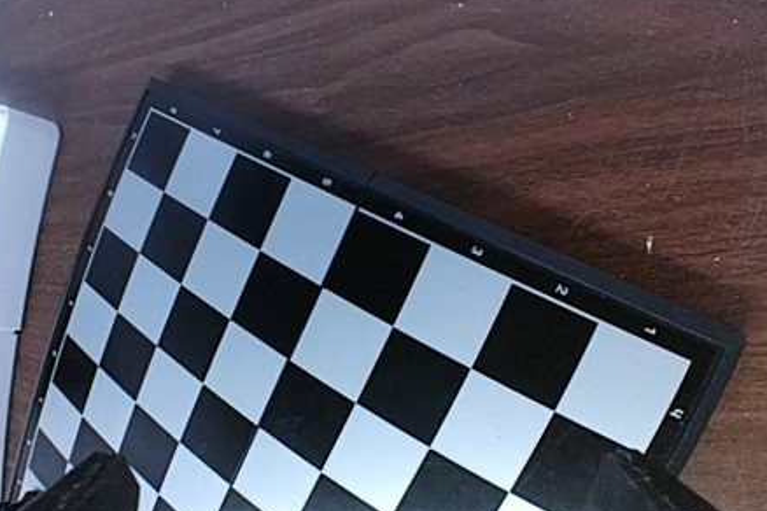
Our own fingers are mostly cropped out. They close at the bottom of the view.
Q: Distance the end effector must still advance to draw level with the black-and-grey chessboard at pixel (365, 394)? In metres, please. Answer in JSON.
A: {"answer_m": 0.09}
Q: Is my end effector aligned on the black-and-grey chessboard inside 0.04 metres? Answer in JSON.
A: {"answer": false}
